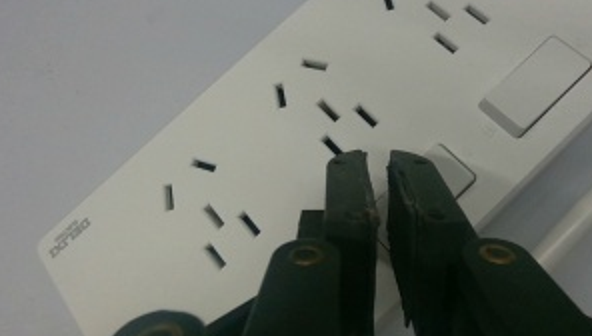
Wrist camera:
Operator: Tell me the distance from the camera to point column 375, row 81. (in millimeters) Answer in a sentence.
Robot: It's roughly 122 millimetres from the lens.
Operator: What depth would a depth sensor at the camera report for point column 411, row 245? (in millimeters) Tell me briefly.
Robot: Depth: 72 millimetres.
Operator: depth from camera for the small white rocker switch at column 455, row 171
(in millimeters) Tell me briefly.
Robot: Looks like 108 millimetres.
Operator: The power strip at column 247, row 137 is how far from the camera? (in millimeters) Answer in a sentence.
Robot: It's roughly 129 millimetres from the lens.
